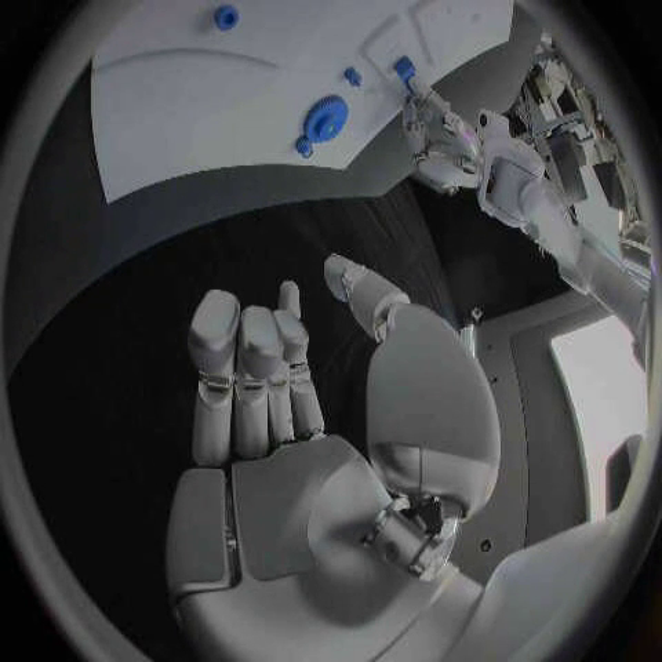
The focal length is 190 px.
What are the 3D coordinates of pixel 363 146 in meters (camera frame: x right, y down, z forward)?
(0.074, -0.286, 0.290)

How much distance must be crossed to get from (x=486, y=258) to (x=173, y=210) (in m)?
3.575

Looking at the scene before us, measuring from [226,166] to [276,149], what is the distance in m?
0.067

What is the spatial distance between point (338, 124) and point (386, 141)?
21.0cm

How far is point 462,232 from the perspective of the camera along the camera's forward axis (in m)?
2.265

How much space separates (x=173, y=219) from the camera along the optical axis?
0.175 meters

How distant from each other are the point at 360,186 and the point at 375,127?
273mm

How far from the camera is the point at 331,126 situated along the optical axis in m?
0.176

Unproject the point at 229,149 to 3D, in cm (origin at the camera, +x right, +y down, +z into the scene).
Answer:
(-10.3, -15.7, 14.9)

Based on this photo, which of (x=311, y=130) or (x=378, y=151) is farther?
(x=378, y=151)

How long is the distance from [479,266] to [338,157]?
326.4 cm

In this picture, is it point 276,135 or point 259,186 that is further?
point 259,186

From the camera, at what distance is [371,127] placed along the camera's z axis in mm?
240

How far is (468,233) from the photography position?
7.343ft

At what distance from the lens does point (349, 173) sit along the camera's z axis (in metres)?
0.379

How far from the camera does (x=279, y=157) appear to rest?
211mm

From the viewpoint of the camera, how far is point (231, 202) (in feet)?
0.768

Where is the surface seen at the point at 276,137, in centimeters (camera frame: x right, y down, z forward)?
(-5.9, -18.6, 17.3)

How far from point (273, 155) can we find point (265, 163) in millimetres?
15

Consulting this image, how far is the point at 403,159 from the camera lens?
1.450ft
